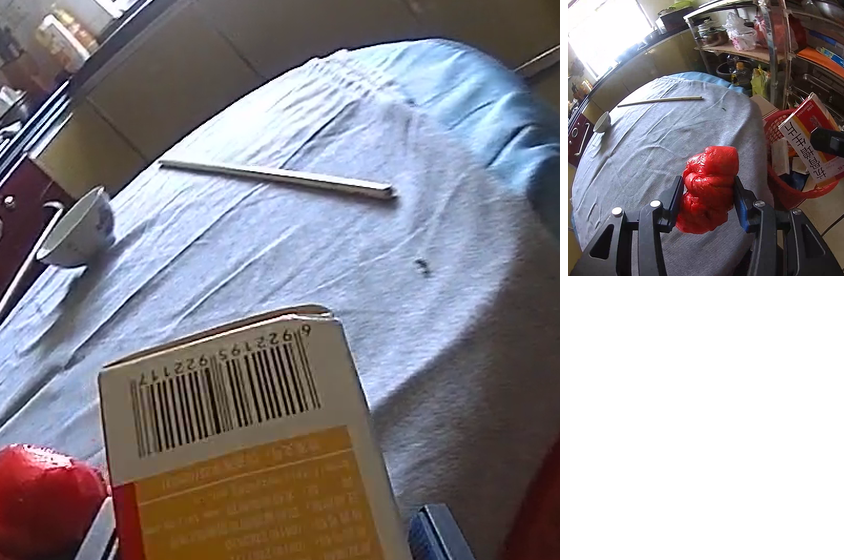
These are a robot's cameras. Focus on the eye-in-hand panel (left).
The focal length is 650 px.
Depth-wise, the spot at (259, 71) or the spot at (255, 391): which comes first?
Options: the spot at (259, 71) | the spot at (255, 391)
the spot at (255, 391)

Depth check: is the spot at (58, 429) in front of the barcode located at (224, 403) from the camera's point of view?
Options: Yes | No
No

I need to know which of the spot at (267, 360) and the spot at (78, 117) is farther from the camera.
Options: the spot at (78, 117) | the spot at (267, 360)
the spot at (78, 117)

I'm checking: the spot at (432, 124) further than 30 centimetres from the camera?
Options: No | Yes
Yes

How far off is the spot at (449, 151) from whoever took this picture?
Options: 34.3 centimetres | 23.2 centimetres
34.3 centimetres

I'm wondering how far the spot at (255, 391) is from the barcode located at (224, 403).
0.6 centimetres

